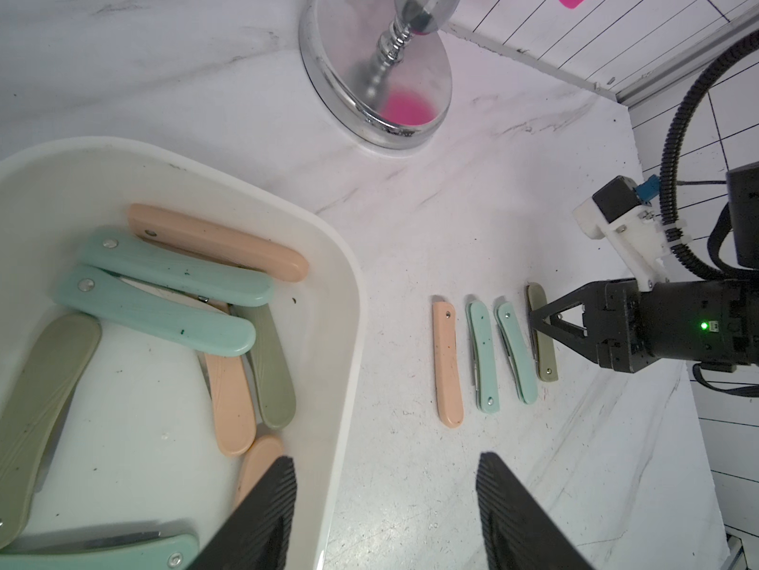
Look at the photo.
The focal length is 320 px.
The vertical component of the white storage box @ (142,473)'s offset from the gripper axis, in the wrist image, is 3 inches down.
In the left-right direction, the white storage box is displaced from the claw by 5 inches to the left.
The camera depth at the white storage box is 7 inches.
